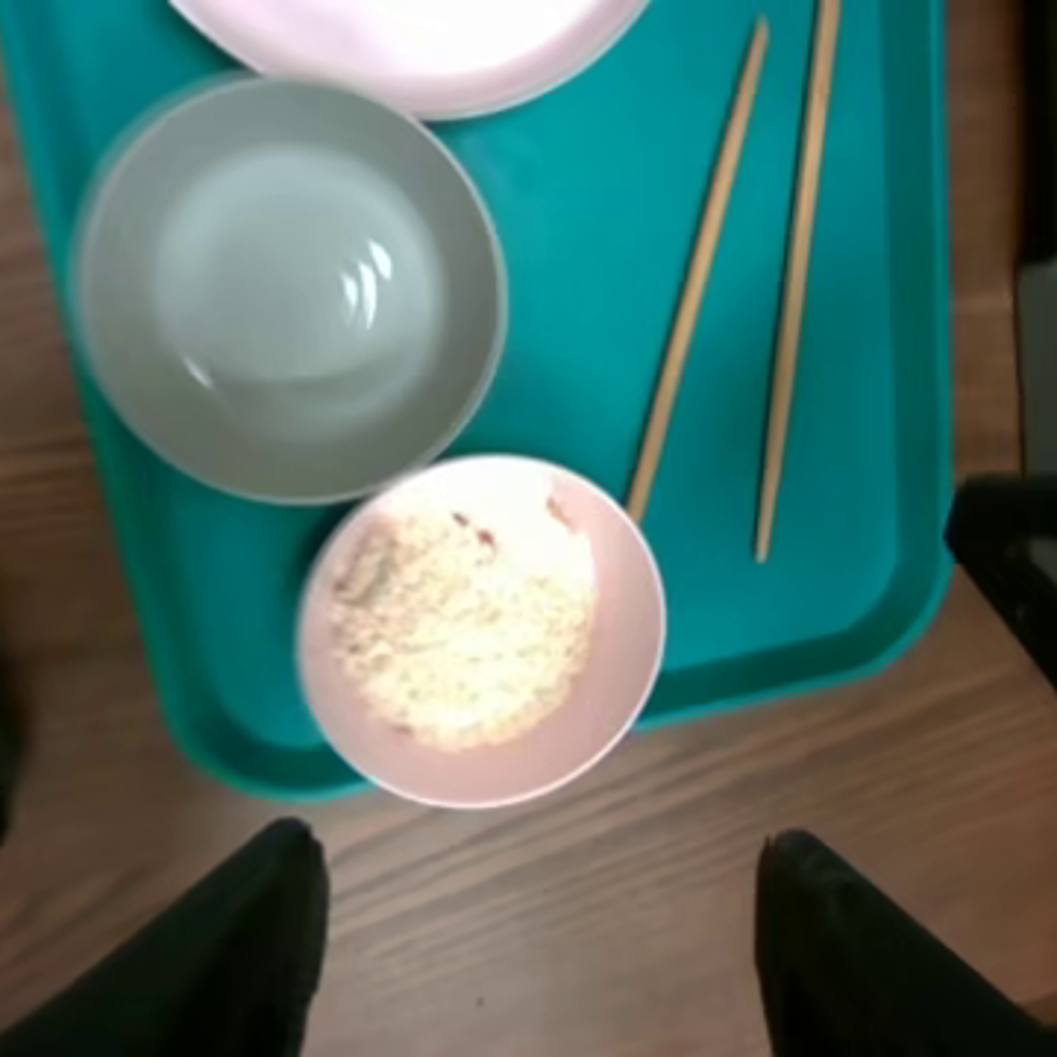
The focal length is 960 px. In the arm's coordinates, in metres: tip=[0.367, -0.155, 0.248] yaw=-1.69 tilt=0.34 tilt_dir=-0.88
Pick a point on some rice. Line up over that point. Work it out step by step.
Rice: at (468, 576)
Going straight down, the gripper lands at: (386, 498)
Error right in the picture ≈ 0.030 m
Error up in the picture ≈ -0.036 m
Picture right, in the arm's axes = (cos(yaw), sin(yaw)) = (cos(-1.69), sin(-1.69)) = (-0.119, -0.993)
Picture up, in the arm's axes = (-sin(yaw), cos(yaw)) = (0.993, -0.119)
Move = error right * picture right + error up * picture up = 0.030 * (-0.119, -0.993) + (-0.036) * (0.993, -0.119) = (-0.039, -0.026) m
New position = tip + move = (0.367, -0.155) + (-0.039, -0.026) = (0.328, -0.181) m
Distance to move = sqrt((-0.039)^2 + (-0.026)^2) = 0.047 m
Lined up before the move (within 0.02 m)? 0.047 >= 0.02, so no
